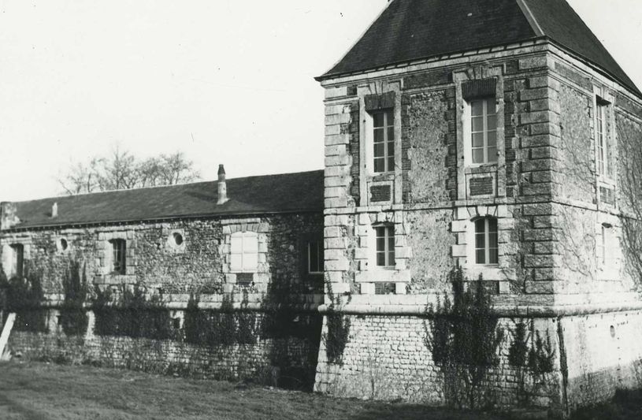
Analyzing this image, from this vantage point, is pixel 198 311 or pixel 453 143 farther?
pixel 198 311

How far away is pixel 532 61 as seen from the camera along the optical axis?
1623cm

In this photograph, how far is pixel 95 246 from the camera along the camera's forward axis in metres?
26.3

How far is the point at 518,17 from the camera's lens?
55.1ft

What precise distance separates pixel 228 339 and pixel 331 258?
17.3ft

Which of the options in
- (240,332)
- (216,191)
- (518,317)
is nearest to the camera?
(518,317)

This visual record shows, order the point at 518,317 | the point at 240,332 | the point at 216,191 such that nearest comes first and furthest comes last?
the point at 518,317, the point at 240,332, the point at 216,191

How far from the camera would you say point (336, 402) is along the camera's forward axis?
17127 millimetres

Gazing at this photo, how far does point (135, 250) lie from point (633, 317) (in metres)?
15.5

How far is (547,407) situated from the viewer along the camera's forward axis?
1512 cm

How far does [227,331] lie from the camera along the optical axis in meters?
22.2

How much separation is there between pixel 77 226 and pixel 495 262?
1614 centimetres

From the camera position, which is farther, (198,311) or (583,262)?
(198,311)

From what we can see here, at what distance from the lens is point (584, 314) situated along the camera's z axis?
16.7m

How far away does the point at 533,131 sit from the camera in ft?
53.0

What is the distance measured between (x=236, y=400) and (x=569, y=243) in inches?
330

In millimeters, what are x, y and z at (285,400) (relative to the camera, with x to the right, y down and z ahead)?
(-816, 4406, 17356)

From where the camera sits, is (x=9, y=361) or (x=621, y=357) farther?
(x=9, y=361)

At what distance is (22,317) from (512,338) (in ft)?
62.7

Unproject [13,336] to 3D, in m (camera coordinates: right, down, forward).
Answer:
(-11.17, 4.62, 27.84)

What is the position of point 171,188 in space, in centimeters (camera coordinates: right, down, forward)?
(-554, -79, 2809)

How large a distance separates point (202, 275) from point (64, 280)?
6.36m

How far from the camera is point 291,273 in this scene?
21418 millimetres
